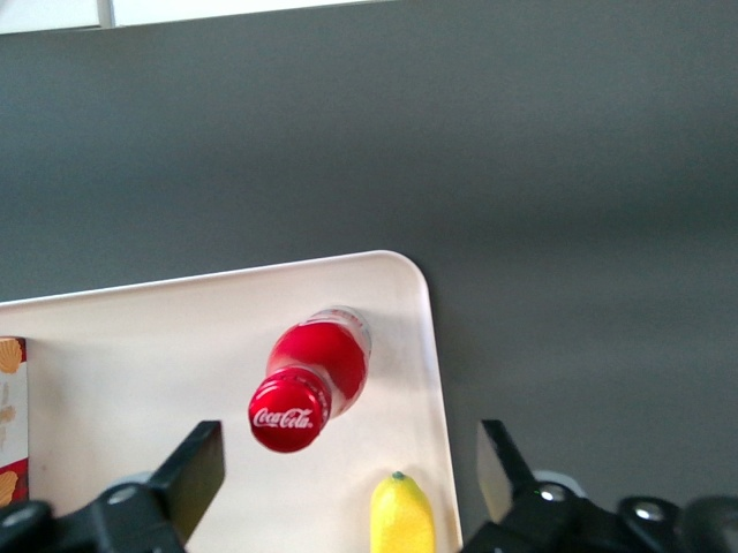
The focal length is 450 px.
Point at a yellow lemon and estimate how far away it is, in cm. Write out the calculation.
Pixel: (400, 516)
Edge pixels: (369, 512), (431, 512)
Size in the image = 431 − 369 = 62 px
Actual size ≈ 4.3 cm
Distance = focal length × actual size ÷ size in the image = 450 × 4.3 ÷ 62 = 31.2 cm
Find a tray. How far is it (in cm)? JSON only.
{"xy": [140, 347], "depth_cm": 33.7}
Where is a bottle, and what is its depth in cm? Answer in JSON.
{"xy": [309, 387], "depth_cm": 15.6}
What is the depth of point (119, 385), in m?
0.336
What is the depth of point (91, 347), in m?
0.337
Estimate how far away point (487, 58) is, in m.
0.342
